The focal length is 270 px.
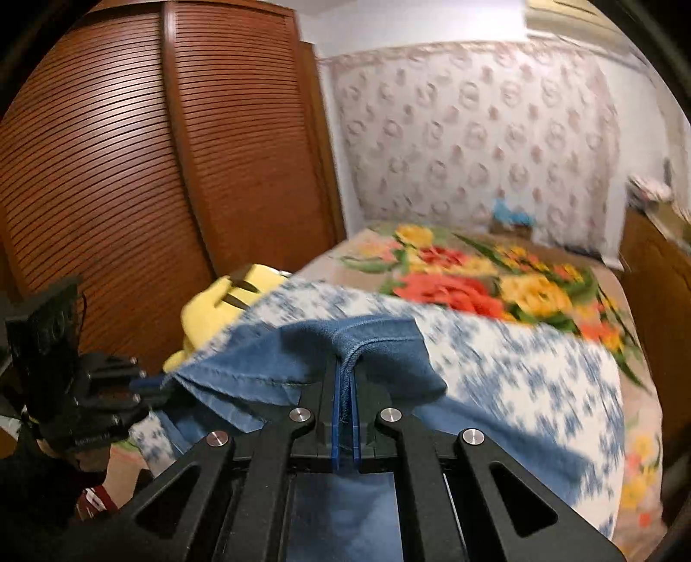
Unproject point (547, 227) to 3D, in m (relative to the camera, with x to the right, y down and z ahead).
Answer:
(1.491, -0.506, 1.502)

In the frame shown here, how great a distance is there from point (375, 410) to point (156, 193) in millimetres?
894

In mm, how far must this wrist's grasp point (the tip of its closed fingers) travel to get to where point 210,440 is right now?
76

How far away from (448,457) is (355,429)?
31 mm

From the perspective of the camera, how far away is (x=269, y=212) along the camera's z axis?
3.412 feet

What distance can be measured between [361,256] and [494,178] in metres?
1.260

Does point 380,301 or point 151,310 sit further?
point 151,310

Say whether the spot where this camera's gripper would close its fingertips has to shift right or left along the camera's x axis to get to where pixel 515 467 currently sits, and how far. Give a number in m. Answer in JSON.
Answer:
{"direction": "right", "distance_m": 0.047}

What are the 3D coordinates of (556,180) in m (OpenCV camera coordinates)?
(1.477, -0.802, 1.305)

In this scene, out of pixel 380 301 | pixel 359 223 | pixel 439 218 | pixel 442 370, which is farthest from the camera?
pixel 359 223

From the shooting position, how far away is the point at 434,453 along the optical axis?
0.204ft

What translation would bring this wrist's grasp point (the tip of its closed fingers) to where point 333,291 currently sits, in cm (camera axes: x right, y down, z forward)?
(-1.8, -4.8, 41.6)

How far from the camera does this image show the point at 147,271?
68.7 centimetres

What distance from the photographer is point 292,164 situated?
1.088m

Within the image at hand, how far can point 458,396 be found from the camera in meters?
0.304

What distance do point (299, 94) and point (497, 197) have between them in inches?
58.42

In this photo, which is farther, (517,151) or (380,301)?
(517,151)

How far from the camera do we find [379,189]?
211.0 cm

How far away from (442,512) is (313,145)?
1.369 metres

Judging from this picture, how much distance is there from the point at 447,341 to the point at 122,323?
870mm

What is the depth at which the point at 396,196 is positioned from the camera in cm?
206.8

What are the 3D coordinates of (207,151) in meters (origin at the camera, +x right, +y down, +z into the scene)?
(-0.454, -0.489, 0.734)

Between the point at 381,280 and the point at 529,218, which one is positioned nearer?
the point at 381,280

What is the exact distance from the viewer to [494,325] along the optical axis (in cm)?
38.7

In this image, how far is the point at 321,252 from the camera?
1.379 metres

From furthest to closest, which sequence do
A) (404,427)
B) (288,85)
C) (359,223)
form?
1. (359,223)
2. (288,85)
3. (404,427)

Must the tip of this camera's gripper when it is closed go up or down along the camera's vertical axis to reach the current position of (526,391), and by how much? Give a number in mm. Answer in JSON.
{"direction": "down", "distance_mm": 88}
